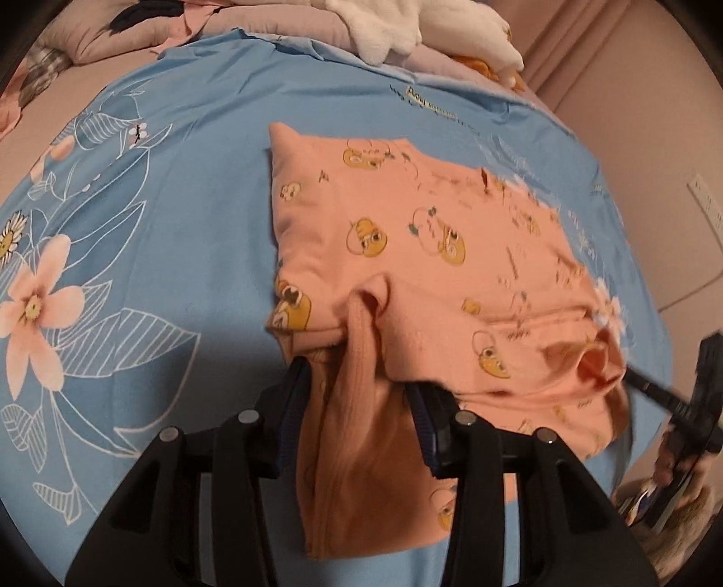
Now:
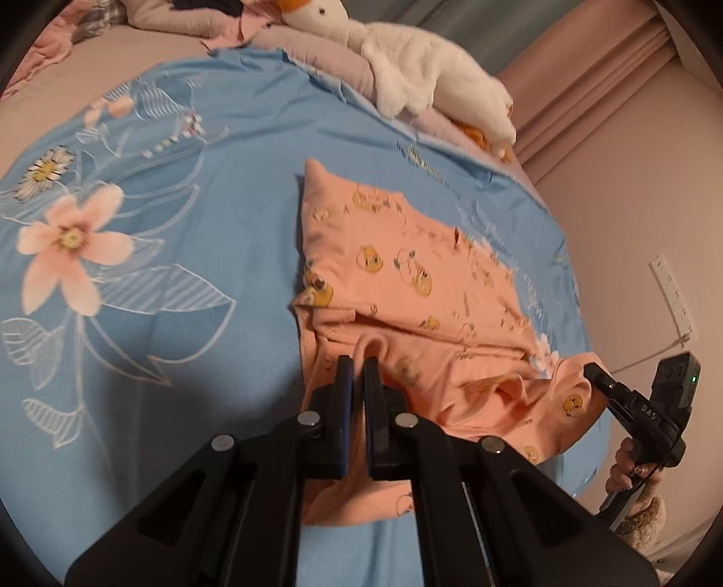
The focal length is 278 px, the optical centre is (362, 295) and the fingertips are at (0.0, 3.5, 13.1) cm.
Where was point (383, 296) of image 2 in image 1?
[396, 283]
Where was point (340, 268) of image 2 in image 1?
[321, 263]
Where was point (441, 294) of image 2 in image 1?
[478, 257]
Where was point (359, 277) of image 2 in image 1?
[354, 268]
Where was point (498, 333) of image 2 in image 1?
[555, 294]
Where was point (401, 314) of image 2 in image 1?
[427, 301]
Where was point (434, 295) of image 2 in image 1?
[470, 262]
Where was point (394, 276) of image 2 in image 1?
[411, 249]
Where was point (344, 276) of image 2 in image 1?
[330, 272]
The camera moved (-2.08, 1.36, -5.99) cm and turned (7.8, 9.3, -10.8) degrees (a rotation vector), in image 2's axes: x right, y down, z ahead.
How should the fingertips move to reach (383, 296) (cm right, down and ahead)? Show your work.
Match in image 1: (396, 283)
Lens distortion: small
With the camera's turn undone = (396, 283) rotated by (-7.8, -9.3, 10.8) degrees = (349, 323)
Shift in x = 349 - 383 = -34 px
Pixels from centre = 349 - 362 = -13 px
Depth = (focal length · move right - pixels from centre · move ahead) / shift = (278 · (-2.08) - (-13) · (-5.99)) / (-34) = (-578.24 - 77.87) / (-34) = -656.11 / (-34) = 19.3 cm
Right of the camera = (x - centre x) · depth / focal length = (383 - 362) · 19.3 / 278 = 1.5 cm
Down from the camera = (y - centre y) · depth / focal length = (296 - 295) · 19.3 / 278 = 0.1 cm
From the fingertips = (right, down, depth) - fingertips = (1.5, 0.1, 19.3) - (0.0, 3.5, 13.1) = (1.5, -3.4, 6.2) cm
Would closing now pinch that exact spot? no
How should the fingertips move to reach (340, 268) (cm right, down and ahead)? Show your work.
Match in image 1: (321, 263)
Lens distortion: small
With the camera's turn undone = (321, 263) rotated by (-7.8, -9.3, 10.8) degrees = (278, 289)
Shift in x = 278 - 340 = -62 px
Pixels from centre = 278 - 362 = -84 px
Depth = (focal length · move right - pixels from centre · move ahead) / shift = (278 · (-2.08) - (-84) · (-5.99)) / (-62) = (-578.24 - 503.16) / (-62) = -1081.4 / (-62) = 17.4 cm
Right of the camera = (x - centre x) · depth / focal length = (340 - 362) · 17.4 / 278 = -1.4 cm
Down from the camera = (y - centre y) · depth / focal length = (268 - 295) · 17.4 / 278 = -1.7 cm
From the fingertips = (right, down, depth) - fingertips = (-1.4, -1.7, 17.4) - (0.0, 3.5, 13.1) = (-1.4, -5.2, 4.3) cm
Would closing now pinch that exact spot? no
